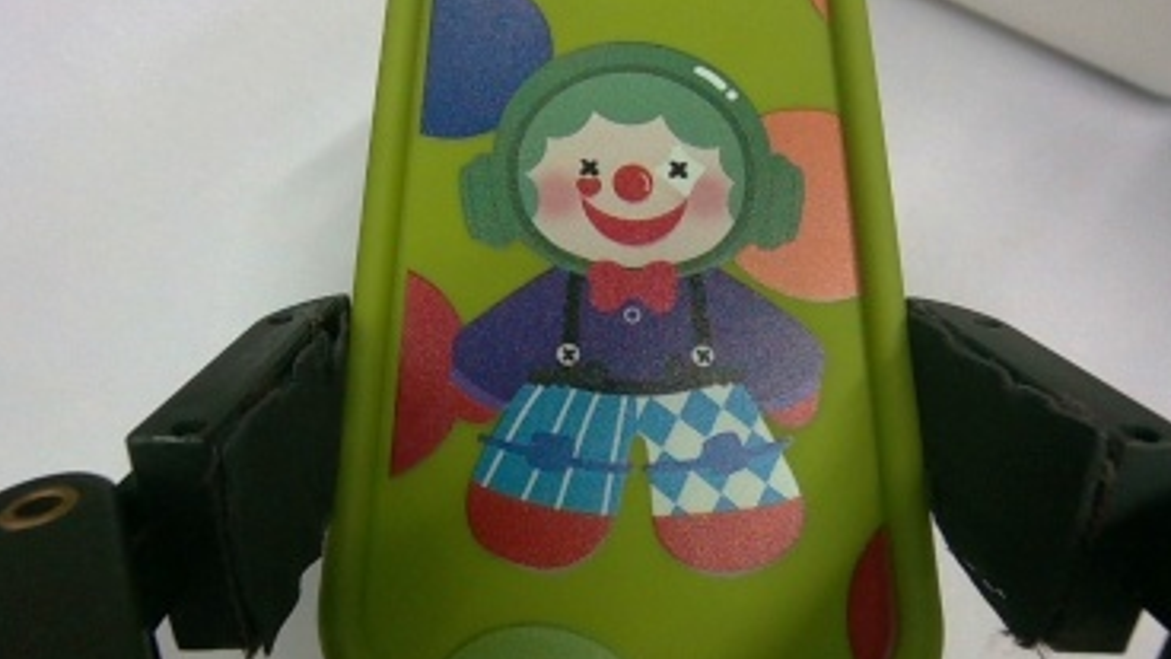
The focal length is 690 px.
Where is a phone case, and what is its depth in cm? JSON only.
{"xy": [628, 517], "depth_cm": 7.8}
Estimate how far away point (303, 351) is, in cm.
7.7
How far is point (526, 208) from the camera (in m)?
0.09
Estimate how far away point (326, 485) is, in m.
0.08
